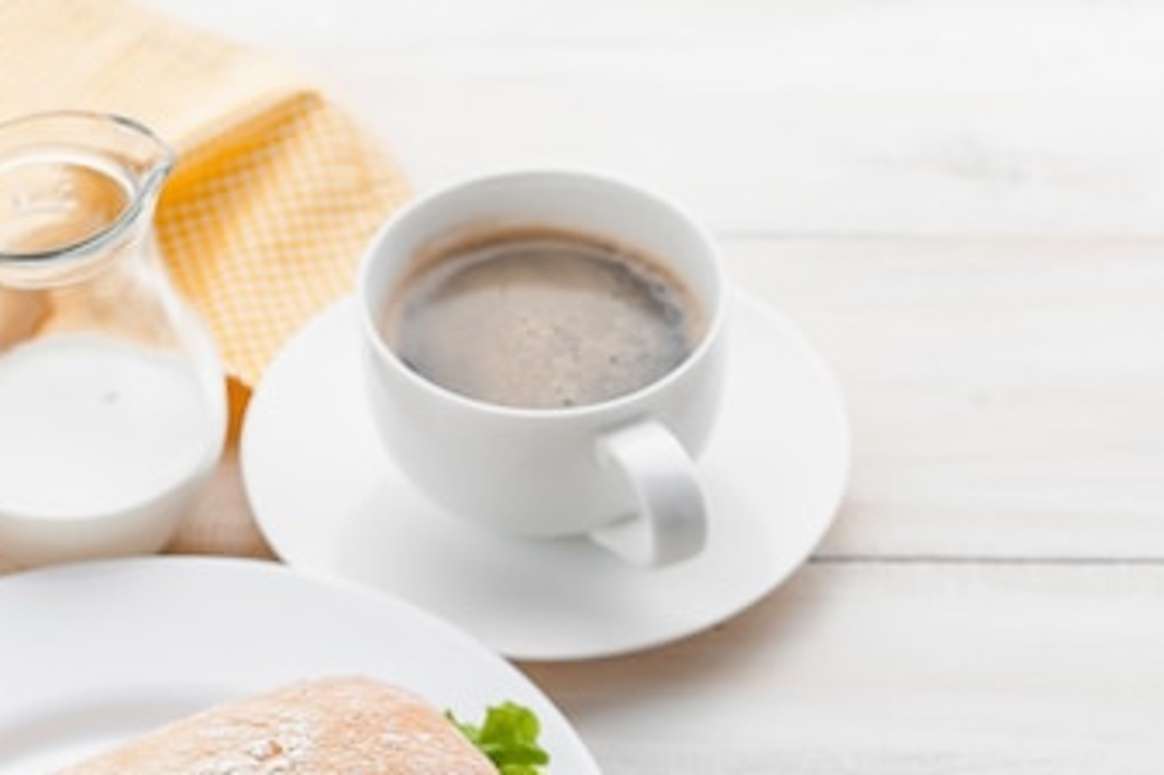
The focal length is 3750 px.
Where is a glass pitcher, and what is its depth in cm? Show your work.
Position in the image: (46, 346)
Edge pixels: (18, 122), (74, 559)
Span in pixels = √((74 - 18)² + (559 - 122)²) = 441 px
Real span ≈ 11.2 cm
Distance from the camera = focal length · real span / span in pixels = 3750 · 11.2 / 441 = 95.2 cm
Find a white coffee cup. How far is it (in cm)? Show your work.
Position in the image: (514, 353)
Edge pixels: (428, 194), (693, 552)
Span in pixels = √((693 - 428)² + (552 - 194)²) = 445 px
Real span ≈ 11.5 cm
Distance from the camera = focal length · real span / span in pixels = 3750 · 11.5 / 445 = 96.9 cm
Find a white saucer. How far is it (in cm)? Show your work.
Position in the image: (545, 580)
Edge pixels: (249, 497), (835, 511)
Span in pixels = √((835 - 249)² + (511 - 497)²) = 586 px
Real span ≈ 15.3 cm
Distance from the camera = focal length · real span / span in pixels = 3750 · 15.3 / 586 = 97.9 cm
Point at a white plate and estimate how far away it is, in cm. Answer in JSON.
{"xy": [1, 731], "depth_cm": 91.5}
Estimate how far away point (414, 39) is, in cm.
113.8
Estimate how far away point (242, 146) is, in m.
1.071
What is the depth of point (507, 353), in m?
0.967
